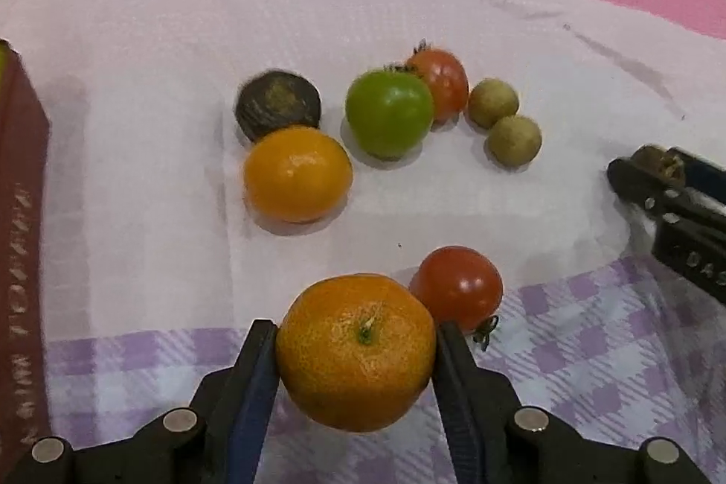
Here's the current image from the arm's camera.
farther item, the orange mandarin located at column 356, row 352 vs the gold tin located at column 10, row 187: gold tin
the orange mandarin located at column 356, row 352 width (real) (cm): 3.8
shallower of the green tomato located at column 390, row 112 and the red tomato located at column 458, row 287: red tomato
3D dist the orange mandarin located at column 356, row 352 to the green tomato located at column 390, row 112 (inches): 4.2
